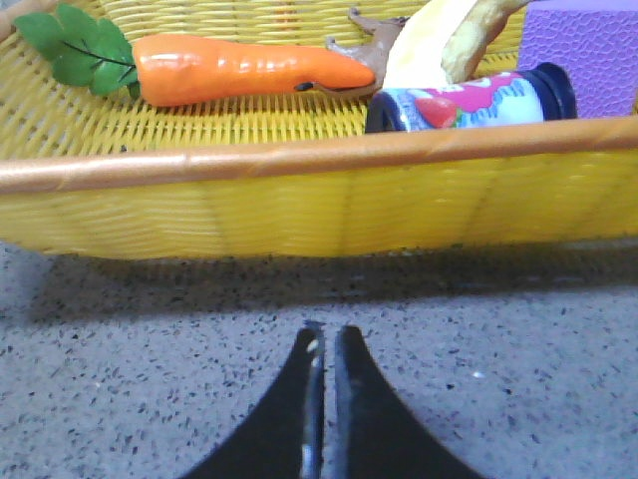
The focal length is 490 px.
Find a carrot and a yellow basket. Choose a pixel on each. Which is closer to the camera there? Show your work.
Carrot: pixel (182, 69), depth ≈ 28.7 cm
Yellow basket: pixel (217, 179), depth ≈ 13.7 cm
Comparison: 13.7 < 28.7
Closer to the camera: yellow basket
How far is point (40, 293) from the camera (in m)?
0.189
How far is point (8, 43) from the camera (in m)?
0.247
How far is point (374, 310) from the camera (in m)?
0.179
